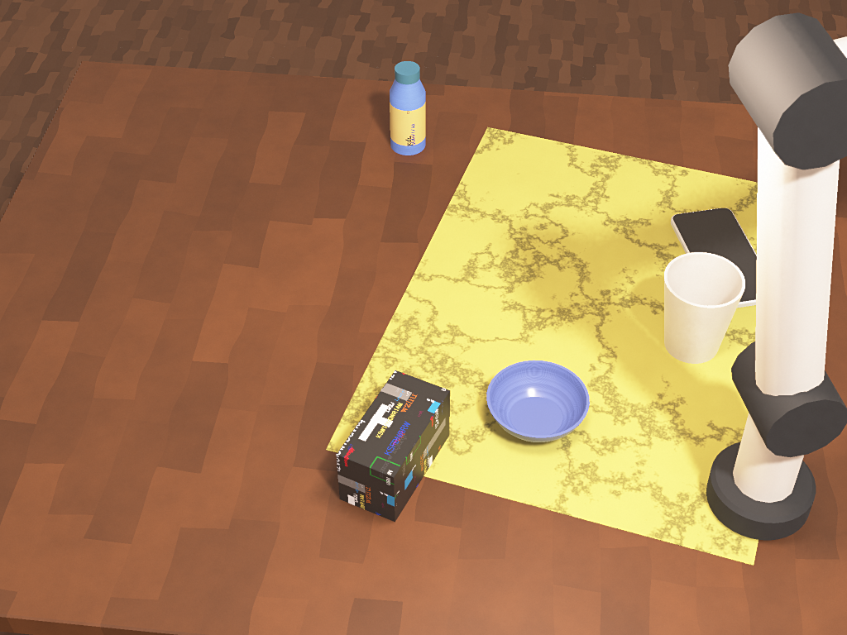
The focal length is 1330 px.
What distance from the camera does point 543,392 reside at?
136.5 cm

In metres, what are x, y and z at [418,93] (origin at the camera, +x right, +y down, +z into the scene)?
(-0.006, -0.270, 1.594)

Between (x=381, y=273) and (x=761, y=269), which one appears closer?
(x=761, y=269)

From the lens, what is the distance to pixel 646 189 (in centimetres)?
160.3

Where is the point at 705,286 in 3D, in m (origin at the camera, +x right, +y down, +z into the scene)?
(0.299, -0.033, 1.404)

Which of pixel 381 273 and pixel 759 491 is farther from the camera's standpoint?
pixel 381 273

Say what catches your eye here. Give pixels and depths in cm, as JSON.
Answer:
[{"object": "cup", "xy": [697, 322], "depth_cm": 134.7}, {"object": "bottle", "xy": [407, 110], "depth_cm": 160.1}]

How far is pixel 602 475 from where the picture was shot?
4.259ft

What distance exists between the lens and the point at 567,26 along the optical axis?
9.990 ft

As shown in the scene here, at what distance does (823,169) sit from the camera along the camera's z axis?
0.94m

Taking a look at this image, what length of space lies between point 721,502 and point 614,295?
0.31 metres

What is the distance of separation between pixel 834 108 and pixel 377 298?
68.2 cm

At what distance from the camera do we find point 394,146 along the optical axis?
1651 millimetres

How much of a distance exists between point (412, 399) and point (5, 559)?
1.333 ft

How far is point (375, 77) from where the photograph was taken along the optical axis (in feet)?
9.54

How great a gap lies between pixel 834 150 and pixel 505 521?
0.51m

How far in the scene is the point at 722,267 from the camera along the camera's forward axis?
138.0cm

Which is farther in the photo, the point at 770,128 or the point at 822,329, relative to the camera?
the point at 822,329
